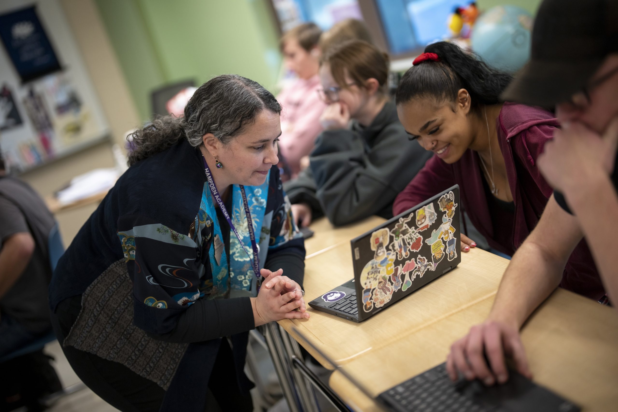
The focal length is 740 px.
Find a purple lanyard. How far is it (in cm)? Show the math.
Pixel: (230, 223)
Edges: (202, 156), (258, 286)
Apparent size = √((258 - 202)² + (286 - 156)²) = 142 px
True size ≈ 36.7 cm
Distance = focal length · true size / apparent size = 740 · 36.7 / 142 = 191.3 cm
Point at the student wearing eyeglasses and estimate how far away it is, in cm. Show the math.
Pixel: (354, 142)
Edges: (343, 224), (366, 42)
Apparent size = √((366 - 343)² + (224 - 42)²) = 183 px
True size ≈ 60.7 cm
Distance = focal length · true size / apparent size = 740 · 60.7 / 183 = 245.5 cm
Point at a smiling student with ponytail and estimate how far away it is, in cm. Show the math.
Pixel: (482, 152)
Edges: (419, 56), (593, 297)
Apparent size = √((593 - 419)² + (297 - 56)²) = 297 px
True size ≈ 77.4 cm
Distance = focal length · true size / apparent size = 740 · 77.4 / 297 = 192.8 cm
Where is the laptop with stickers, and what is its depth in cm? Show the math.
Pixel: (398, 258)
Edges: (331, 313), (458, 208)
Apparent size = √((458 - 331)² + (313 - 208)²) = 165 px
True size ≈ 38.4 cm
Distance = focal length · true size / apparent size = 740 · 38.4 / 165 = 172.2 cm
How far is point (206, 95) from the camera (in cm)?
184.3
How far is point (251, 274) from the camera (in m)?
2.010
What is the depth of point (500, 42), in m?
2.654
